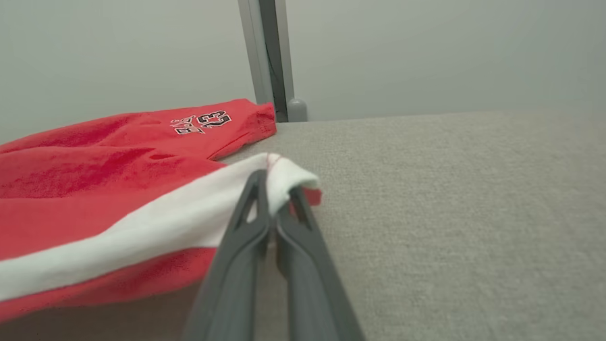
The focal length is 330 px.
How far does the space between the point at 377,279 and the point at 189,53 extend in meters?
0.573

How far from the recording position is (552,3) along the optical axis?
1.820ft

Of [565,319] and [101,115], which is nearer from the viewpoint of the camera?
[565,319]

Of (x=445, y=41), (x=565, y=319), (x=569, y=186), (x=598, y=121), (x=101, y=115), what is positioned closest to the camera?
(x=565, y=319)

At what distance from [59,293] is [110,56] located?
0.624 m

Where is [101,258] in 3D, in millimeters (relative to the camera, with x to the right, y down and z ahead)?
(-75, 33, 117)

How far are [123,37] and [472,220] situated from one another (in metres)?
0.642

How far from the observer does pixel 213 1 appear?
552 millimetres

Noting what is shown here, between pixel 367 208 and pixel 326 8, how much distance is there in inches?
18.40

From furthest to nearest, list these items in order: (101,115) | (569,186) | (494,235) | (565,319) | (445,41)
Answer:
(101,115), (445,41), (569,186), (494,235), (565,319)

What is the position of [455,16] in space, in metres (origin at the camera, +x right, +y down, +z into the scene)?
(0.259, -0.264, 0.571)

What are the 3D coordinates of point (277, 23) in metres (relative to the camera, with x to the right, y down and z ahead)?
(-0.046, -0.267, 0.588)

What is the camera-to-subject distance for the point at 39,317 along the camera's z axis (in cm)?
16.1

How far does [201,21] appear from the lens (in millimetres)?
570

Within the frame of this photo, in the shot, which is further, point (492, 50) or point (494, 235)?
point (492, 50)

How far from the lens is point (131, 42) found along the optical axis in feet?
1.925

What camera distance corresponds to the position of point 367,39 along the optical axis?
0.598m

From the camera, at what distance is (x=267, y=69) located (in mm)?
636

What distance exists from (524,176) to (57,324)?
11.70 inches

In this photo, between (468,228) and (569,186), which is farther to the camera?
(569,186)

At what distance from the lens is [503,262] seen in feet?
0.575

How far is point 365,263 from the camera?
7.08 inches

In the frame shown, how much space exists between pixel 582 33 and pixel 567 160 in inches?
19.83
